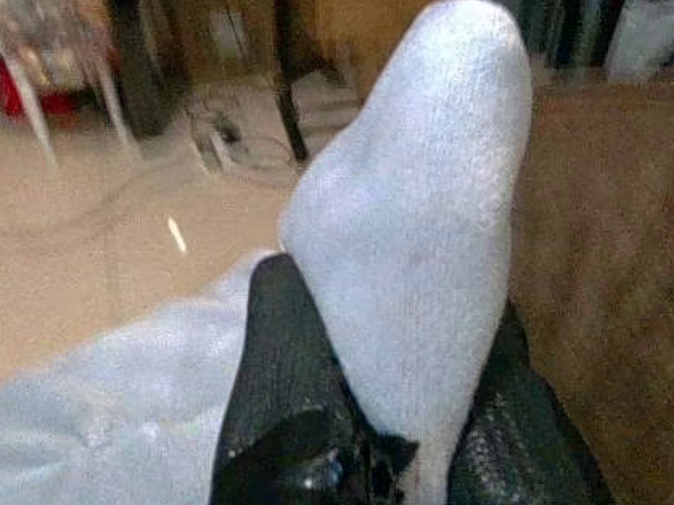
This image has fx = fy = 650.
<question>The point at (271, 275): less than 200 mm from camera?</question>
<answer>Yes.</answer>
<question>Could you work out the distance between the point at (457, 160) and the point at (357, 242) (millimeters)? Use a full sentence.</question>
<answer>The point at (457, 160) and the point at (357, 242) are 13 mm apart.</answer>
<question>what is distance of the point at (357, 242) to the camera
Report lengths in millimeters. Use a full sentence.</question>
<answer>The point at (357, 242) is at a depth of 67 mm.</answer>
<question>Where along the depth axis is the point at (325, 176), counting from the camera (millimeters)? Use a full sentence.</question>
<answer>Measured from the camera, the point at (325, 176) is 75 mm away.</answer>
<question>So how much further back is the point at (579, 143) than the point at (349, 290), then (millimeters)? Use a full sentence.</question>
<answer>The depth of the point at (579, 143) minus the depth of the point at (349, 290) comes out to 491 mm.</answer>
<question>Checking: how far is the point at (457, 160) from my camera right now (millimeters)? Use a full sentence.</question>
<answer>Relative to the camera, the point at (457, 160) sits at a depth of 61 mm.</answer>
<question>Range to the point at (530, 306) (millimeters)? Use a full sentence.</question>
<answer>Looking through the camera, the point at (530, 306) is about 599 mm away.</answer>
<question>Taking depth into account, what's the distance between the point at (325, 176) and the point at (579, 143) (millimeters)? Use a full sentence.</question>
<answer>The point at (579, 143) lies at a distance from the point at (325, 176) of about 533 mm.</answer>
